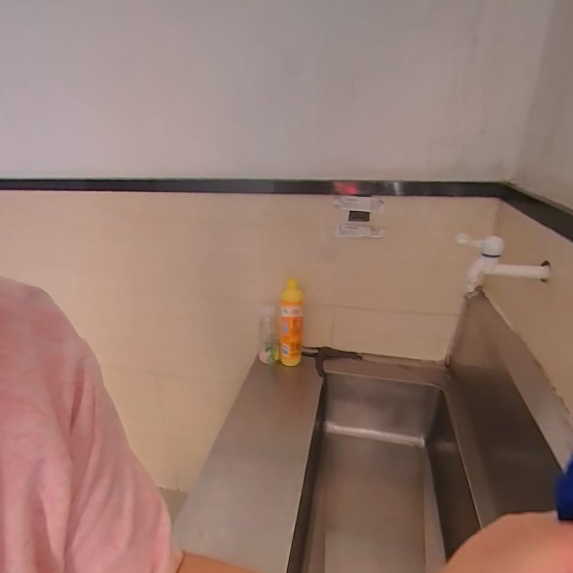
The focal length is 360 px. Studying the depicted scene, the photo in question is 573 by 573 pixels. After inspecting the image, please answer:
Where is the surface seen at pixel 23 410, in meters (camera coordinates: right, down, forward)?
(-0.140, 0.066, 0.191)

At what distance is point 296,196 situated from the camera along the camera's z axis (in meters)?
0.873

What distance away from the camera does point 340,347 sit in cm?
102.1

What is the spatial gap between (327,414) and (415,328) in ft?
1.127

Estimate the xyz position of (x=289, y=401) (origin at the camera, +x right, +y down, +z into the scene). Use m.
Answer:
(0.007, 0.282, 0.881)

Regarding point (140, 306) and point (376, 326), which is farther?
point (140, 306)

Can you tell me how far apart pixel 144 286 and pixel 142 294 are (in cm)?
2.9

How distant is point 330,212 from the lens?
87.0cm

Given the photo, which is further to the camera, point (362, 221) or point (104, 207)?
point (104, 207)

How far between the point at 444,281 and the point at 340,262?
256mm

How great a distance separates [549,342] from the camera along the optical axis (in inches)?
22.89

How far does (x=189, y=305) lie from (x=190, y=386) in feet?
0.875

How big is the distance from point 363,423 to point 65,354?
0.915 metres

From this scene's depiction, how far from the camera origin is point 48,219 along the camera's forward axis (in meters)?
1.061

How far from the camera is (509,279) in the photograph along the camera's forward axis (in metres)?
0.590

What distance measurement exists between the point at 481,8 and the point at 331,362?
0.834 metres

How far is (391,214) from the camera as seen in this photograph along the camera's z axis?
0.832m

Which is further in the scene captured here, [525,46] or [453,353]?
[453,353]

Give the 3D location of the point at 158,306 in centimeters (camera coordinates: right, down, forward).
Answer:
(-39.9, 6.1, 111.4)

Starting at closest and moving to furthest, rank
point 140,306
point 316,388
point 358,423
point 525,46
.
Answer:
1. point 525,46
2. point 316,388
3. point 358,423
4. point 140,306

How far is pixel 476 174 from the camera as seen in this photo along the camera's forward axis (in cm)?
88.1

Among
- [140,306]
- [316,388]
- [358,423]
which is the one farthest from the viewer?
[140,306]

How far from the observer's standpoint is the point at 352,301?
3.216ft
